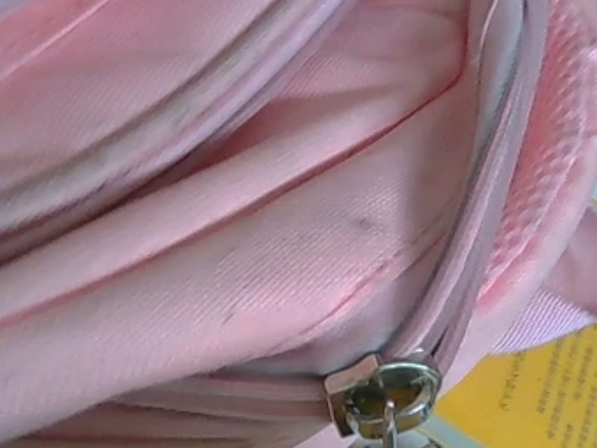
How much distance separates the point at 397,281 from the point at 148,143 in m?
0.045

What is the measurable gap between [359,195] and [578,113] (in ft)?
0.151

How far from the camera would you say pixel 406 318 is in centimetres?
10.2

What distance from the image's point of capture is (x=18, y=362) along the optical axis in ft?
0.313

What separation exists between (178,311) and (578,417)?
212mm

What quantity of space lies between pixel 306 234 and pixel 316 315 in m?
0.012

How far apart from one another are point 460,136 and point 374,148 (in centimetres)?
1.5

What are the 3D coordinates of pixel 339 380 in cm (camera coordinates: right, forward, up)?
(0.6, 10.1, -2.3)

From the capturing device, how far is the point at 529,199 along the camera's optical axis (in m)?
0.117

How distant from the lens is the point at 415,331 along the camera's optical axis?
0.331ft

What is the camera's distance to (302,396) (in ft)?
0.341

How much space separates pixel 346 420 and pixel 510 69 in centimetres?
6.4

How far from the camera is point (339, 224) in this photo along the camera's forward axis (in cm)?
10.5

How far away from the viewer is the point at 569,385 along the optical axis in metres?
0.261

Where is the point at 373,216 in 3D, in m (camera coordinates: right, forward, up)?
(0.011, 0.106, 0.001)

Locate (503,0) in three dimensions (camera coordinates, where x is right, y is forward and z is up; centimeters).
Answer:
(3.6, 12.1, 3.9)

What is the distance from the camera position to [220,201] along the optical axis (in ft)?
0.350

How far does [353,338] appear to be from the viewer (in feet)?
0.333
